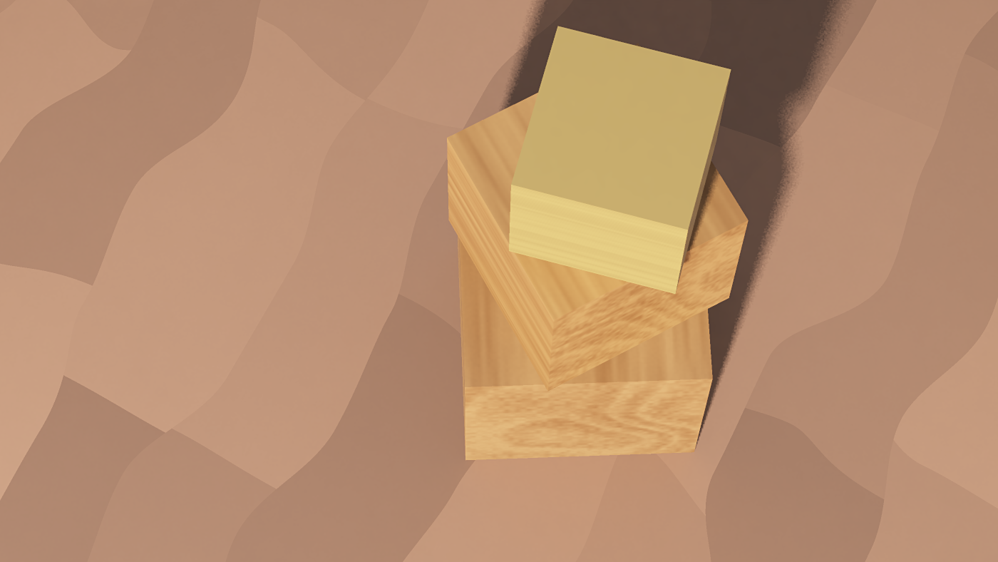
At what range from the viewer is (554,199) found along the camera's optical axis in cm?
43.9

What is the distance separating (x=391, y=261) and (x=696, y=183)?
0.126 m

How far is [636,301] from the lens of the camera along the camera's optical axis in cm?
47.6

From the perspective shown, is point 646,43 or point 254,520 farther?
point 646,43

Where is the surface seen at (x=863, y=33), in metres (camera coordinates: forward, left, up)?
(0.571, -0.075, 0.051)

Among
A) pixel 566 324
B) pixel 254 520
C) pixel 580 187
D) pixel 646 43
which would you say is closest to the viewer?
pixel 580 187

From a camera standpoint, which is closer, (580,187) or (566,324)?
(580,187)

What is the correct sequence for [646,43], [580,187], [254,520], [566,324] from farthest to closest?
1. [646,43]
2. [254,520]
3. [566,324]
4. [580,187]

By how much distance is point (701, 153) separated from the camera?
0.441 meters

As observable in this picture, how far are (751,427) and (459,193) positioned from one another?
0.090 m

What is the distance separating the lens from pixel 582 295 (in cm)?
46.3

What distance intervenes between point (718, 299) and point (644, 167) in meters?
0.066

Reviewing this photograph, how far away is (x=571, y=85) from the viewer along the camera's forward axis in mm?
445

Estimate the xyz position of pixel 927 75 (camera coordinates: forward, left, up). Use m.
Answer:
(0.568, -0.088, 0.042)

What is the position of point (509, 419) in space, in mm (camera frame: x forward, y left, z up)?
(515, -2, -26)

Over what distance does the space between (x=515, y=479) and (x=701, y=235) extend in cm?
8.9

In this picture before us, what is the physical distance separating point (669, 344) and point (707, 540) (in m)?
0.052

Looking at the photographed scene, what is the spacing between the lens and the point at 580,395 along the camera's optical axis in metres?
0.503

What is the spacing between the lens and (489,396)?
0.502m

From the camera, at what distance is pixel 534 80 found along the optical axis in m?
0.567

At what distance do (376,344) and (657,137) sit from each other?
0.121 m

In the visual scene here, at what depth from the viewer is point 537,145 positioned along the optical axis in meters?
0.441

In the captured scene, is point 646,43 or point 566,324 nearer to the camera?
point 566,324
